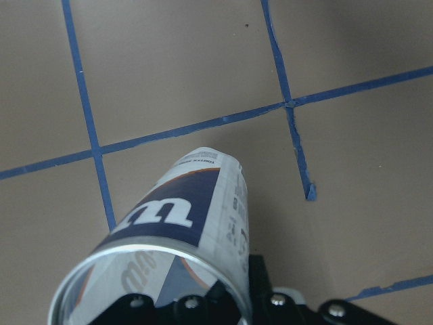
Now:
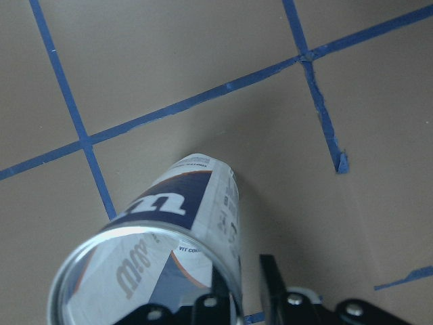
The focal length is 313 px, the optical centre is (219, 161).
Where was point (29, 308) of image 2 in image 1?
[17, 298]
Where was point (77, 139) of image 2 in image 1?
[89, 148]
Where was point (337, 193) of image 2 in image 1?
[306, 217]
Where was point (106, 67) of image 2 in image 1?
[124, 91]
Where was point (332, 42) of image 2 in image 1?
[310, 95]
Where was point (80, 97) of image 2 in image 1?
[98, 113]
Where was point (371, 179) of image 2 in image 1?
[334, 208]
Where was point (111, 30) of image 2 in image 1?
[133, 63]
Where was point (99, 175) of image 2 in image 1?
[103, 181]
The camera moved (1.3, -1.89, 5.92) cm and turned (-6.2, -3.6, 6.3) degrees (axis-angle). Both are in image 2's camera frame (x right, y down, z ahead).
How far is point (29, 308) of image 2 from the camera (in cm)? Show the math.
Match in image 1: (17, 298)
Lens distortion: small
Without the rotation = (17, 298) rotated by (6.2, 3.6, -6.3) degrees = (64, 274)
Disparity in x = 64 - 29 = 35 px
Pixels from centre = 64 - 219 = -155 px
Depth = (focal length · move right - pixels from centre · move ahead) / disparity = (313 · 1.3 - (-155) · 5.92) / 35 = (406.9 - (-917.6)) / 35 = 1324.5 / 35 = 37.8 cm
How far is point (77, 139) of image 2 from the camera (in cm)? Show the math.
Match in image 1: (89, 148)
Lens distortion: small
Without the rotation = (89, 148) rotated by (6.2, 3.6, -6.3) degrees = (108, 128)
Disparity in x = 108 - 77 = 31 px
Pixels from centre = 108 - 219 = -111 px
Depth = (focal length · move right - pixels from centre · move ahead) / disparity = (313 · 1.3 - (-111) · 5.92) / 31 = (406.9 - (-657.12)) / 31 = 1064.02 / 31 = 34.3 cm
